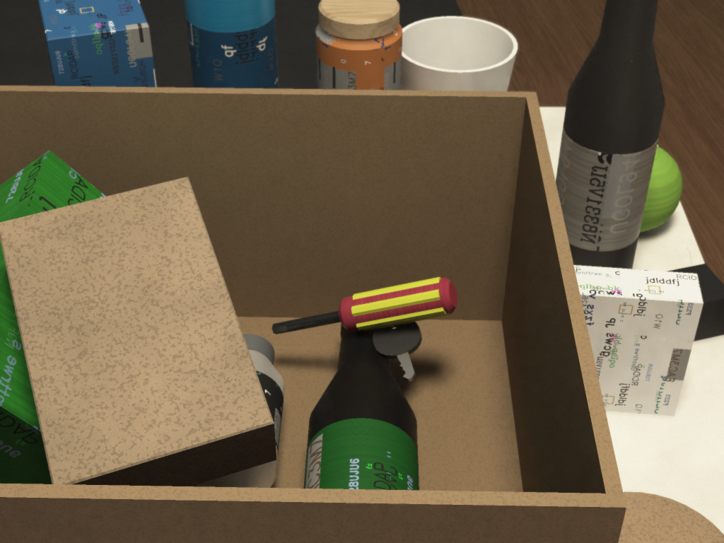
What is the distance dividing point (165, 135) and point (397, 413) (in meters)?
0.213

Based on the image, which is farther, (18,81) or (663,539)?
(18,81)

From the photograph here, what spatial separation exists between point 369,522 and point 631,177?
367 mm

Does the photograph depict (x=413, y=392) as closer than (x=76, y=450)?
No

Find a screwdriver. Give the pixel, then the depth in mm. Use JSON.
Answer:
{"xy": [384, 307], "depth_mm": 622}

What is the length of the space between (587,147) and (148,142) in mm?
267

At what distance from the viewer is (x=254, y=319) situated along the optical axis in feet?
2.365

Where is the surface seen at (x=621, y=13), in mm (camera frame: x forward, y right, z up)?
(634, 150, 150)

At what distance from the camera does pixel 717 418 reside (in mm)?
656

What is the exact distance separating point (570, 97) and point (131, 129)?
268 millimetres

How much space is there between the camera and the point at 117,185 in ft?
2.165

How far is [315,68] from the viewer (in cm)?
100.6

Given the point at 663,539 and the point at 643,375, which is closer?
the point at 663,539

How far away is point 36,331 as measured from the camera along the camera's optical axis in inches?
18.41

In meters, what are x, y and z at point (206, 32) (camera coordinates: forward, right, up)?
(0.788, -0.112, 0.172)

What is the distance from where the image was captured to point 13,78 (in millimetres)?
989

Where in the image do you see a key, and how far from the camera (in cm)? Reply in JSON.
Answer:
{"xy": [399, 344], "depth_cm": 62.7}

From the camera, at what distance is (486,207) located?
66.5cm

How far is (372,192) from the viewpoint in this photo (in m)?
0.660
